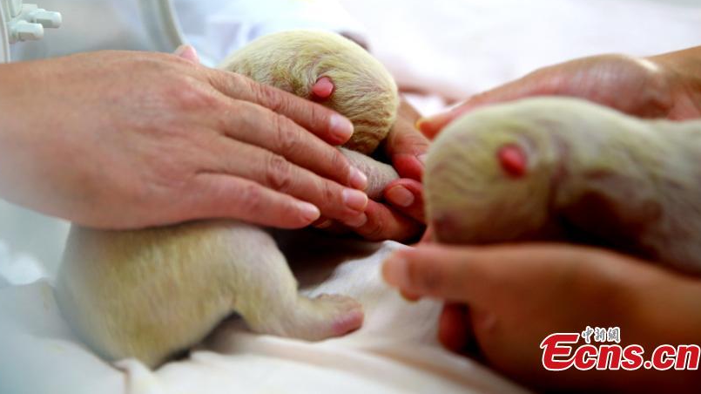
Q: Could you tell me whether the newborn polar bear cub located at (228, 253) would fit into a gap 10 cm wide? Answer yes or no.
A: Yes
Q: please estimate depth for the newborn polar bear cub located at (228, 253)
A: About 52.9 cm
